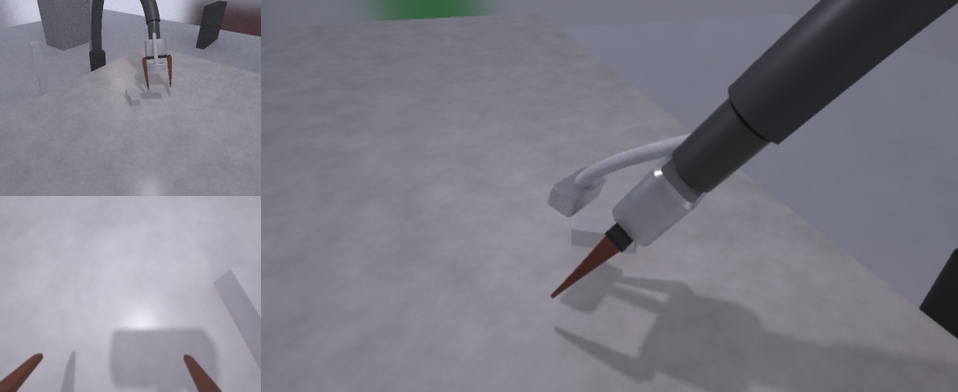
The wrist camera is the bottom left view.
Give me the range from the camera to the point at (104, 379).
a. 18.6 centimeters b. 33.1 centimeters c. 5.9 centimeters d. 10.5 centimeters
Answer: d.
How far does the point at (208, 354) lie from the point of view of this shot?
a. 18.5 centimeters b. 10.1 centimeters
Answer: b.
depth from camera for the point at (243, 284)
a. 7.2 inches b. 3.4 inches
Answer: b.
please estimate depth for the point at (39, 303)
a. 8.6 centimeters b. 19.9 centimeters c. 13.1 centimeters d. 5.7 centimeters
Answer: c.
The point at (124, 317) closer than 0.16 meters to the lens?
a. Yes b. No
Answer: a.
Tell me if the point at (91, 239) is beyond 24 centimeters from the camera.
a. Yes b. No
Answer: b.
